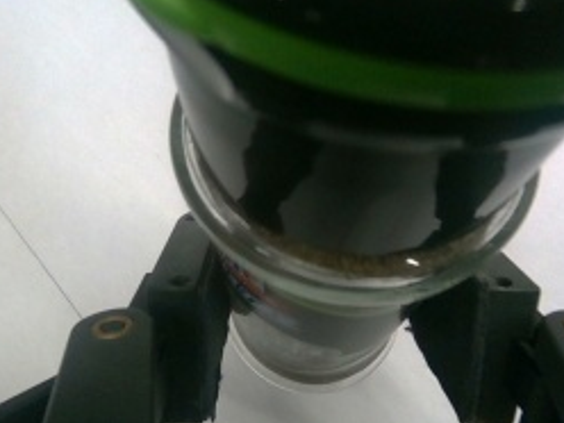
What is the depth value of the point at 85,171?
~184mm.
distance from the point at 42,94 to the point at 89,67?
~23mm.
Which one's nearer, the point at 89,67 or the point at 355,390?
The point at 355,390.
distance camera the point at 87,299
~159mm.
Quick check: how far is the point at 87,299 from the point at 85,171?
~51mm.
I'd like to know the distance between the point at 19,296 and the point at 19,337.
~14mm.
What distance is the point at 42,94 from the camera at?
~203mm.
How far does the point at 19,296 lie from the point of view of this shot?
~160mm.
